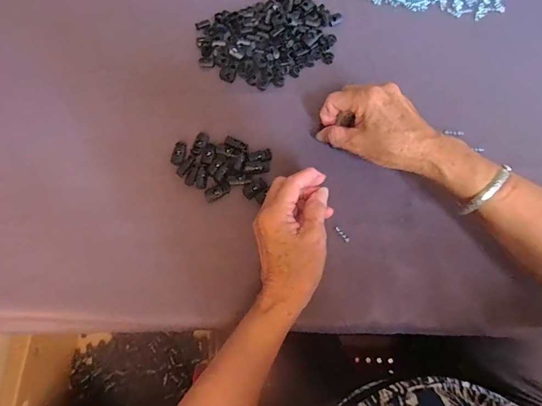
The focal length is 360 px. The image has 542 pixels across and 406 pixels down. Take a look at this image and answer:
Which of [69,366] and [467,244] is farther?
[69,366]

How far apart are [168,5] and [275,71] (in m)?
0.322

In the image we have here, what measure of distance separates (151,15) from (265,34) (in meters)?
0.289

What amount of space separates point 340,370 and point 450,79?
44.2 cm

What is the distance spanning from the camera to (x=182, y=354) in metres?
0.805

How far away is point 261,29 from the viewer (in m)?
0.486

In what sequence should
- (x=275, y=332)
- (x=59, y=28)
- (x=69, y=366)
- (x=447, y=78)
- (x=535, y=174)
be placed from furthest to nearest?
(x=69, y=366), (x=59, y=28), (x=447, y=78), (x=535, y=174), (x=275, y=332)

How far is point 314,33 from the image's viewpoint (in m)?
0.490

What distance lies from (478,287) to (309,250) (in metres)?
0.180

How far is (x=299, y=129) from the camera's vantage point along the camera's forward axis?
444mm

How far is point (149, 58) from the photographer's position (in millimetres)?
658

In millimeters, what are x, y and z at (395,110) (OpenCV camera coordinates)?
(120, -90, 357)

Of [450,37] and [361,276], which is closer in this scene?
[361,276]

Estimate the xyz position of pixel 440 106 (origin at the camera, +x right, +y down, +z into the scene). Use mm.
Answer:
(232, -134, 513)

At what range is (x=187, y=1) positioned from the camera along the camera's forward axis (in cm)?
64.3

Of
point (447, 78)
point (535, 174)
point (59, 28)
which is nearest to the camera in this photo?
point (535, 174)

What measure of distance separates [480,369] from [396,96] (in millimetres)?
325

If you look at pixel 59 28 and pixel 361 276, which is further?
pixel 59 28

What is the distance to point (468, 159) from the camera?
33.6 cm

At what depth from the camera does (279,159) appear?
42.0 centimetres

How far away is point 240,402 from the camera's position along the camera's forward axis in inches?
11.69

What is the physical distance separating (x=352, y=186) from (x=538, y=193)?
0.160m

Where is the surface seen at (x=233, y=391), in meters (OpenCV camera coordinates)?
(-0.032, 0.158, 0.297)
